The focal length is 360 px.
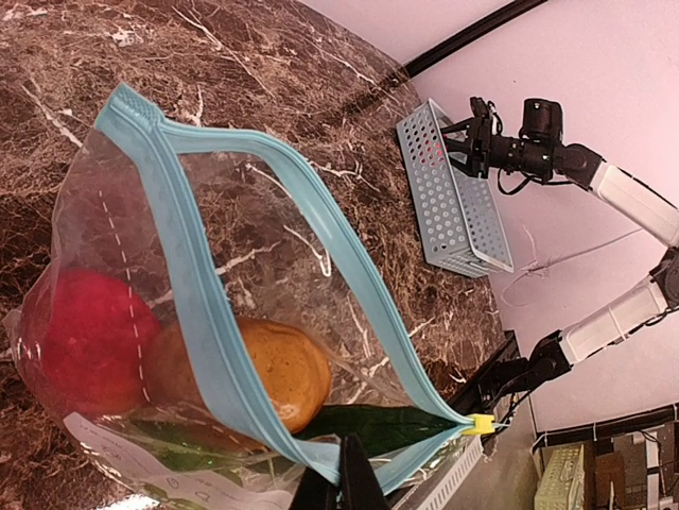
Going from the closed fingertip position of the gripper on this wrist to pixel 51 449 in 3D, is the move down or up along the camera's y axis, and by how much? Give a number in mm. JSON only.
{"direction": "down", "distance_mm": 58}

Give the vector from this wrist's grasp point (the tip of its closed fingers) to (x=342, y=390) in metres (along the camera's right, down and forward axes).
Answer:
(0.009, 0.074, 0.240)

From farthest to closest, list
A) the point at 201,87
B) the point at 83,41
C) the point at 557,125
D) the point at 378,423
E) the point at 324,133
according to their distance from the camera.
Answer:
the point at 557,125
the point at 324,133
the point at 201,87
the point at 83,41
the point at 378,423

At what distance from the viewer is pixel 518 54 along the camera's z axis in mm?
708

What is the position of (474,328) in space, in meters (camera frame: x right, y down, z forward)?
(0.255, 0.128, 0.600)

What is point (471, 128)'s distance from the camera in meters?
0.54

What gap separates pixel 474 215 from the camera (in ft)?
2.26

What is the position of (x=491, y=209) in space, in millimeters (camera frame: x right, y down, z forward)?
(317, -91, 663)

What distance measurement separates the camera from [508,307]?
2.564 ft

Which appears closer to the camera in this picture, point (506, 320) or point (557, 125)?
point (557, 125)

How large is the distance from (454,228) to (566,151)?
227 millimetres

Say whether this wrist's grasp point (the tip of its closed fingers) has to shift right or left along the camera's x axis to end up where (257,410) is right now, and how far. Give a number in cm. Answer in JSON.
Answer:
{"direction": "left", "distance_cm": 1.8}

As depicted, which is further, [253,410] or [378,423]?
[378,423]

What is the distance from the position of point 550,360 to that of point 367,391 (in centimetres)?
35.4

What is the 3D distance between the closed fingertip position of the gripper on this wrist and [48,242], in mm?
215

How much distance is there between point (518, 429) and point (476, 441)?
9.45 inches

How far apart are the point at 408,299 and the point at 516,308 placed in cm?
45.4

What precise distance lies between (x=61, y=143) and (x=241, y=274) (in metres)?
0.18

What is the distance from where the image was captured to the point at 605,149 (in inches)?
23.86

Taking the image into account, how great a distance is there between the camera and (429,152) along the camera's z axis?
55.6cm

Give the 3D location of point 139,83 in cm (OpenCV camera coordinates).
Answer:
(-17.0, -15.4, 26.8)

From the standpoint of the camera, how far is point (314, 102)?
46.1 centimetres

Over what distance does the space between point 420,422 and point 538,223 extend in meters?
0.75

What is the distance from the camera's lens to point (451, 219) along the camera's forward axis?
0.51 metres

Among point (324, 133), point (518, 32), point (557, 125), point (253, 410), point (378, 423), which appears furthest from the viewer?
point (518, 32)

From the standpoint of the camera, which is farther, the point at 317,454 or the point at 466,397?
the point at 466,397

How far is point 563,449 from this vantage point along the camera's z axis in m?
0.66
